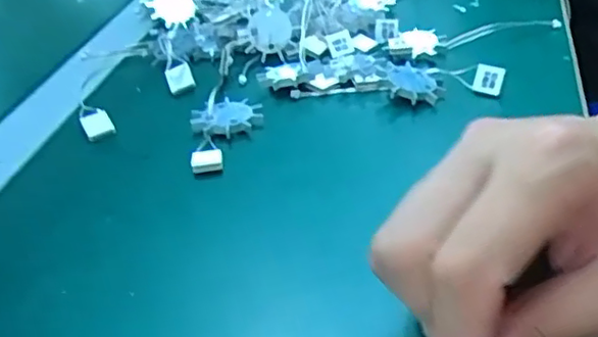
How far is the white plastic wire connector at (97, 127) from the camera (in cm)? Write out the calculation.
Edge pixels: (96, 108), (108, 134)
Actual size ≈ 1.7 cm
Size in pixels = √((108 - 96)² + (134 - 108)²) = 29 px
Focal length ≈ 640 px
Distance from the camera = focal length × actual size / size in pixels = 640 × 1.7 / 29 = 37.5 cm
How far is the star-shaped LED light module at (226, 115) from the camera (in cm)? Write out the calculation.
Edge pixels: (191, 113), (263, 120)
Actual size ≈ 4.1 cm
Size in pixels = √((263 - 191)² + (120 - 113)²) = 72 px
Distance from the camera = focal length × actual size / size in pixels = 640 × 4.1 / 72 = 36.4 cm
